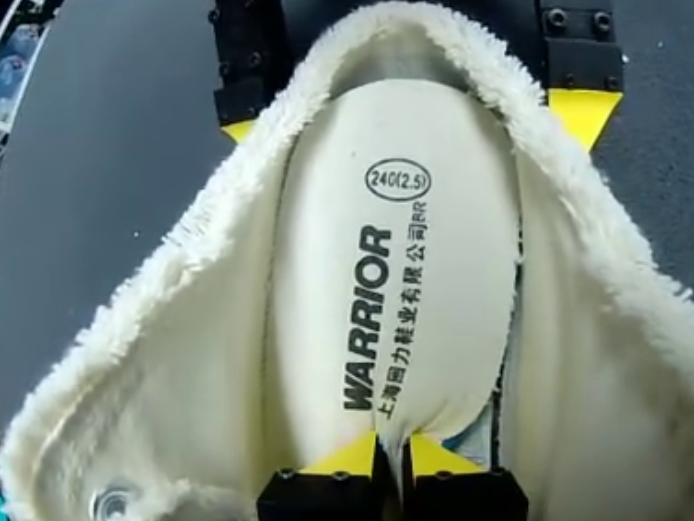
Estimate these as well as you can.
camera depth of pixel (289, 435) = 10.5 centimeters.
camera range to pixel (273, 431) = 10.6 centimeters.
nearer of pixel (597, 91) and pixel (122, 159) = Pixel (597, 91).
